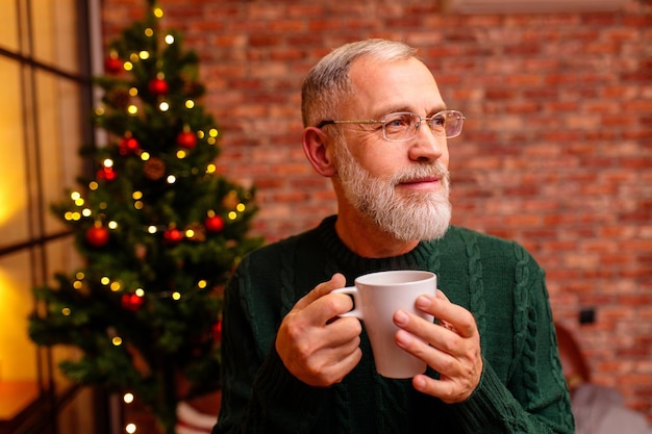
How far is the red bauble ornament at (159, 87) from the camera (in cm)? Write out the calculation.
Opposite edges: (148, 86), (168, 86)
Physical size ≈ 7.7 cm
Size in pixels = 168 - 148 = 20 px
Focal length ≈ 570 px
Distance from the camera = focal length * physical size / size in pixels = 570 * 7.7 / 20 = 219.4 cm
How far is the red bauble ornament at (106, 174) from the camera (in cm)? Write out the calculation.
Opposite edges: (96, 174), (116, 174)
Physical size ≈ 7.7 cm
Size in pixels = 116 - 96 = 20 px
Distance from the camera = focal length * physical size / size in pixels = 570 * 7.7 / 20 = 219.4 cm
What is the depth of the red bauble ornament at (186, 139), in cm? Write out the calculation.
Opposite edges: (177, 139), (197, 139)
Physical size ≈ 7.9 cm
Size in pixels = 197 - 177 = 20 px
Distance from the camera = focal length * physical size / size in pixels = 570 * 7.9 / 20 = 225.2 cm
